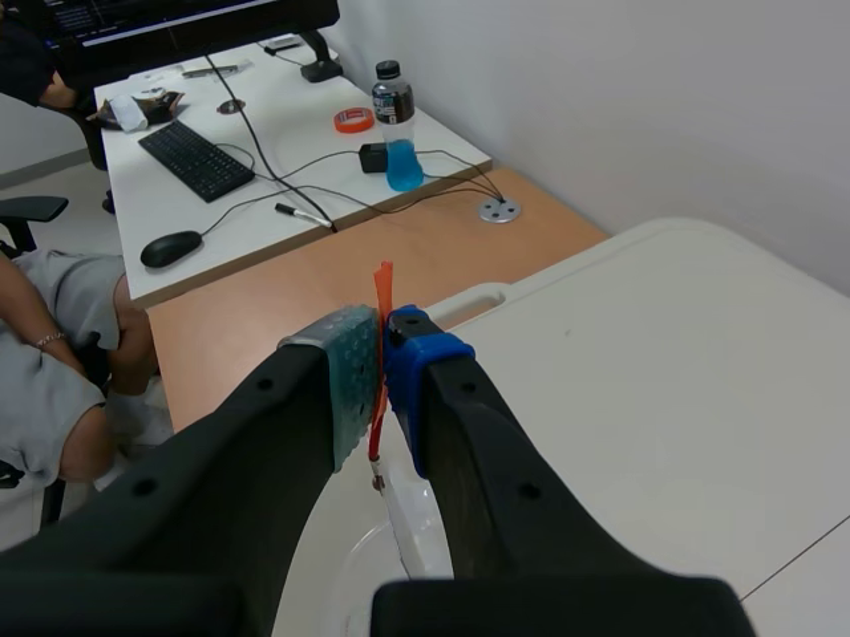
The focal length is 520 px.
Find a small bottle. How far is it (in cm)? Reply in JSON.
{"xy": [391, 93], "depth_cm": 84.2}
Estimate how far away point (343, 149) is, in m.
1.10
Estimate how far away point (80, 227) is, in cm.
227.7
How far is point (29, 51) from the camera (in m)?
1.77
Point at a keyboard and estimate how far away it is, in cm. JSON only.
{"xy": [193, 158], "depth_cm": 111.5}
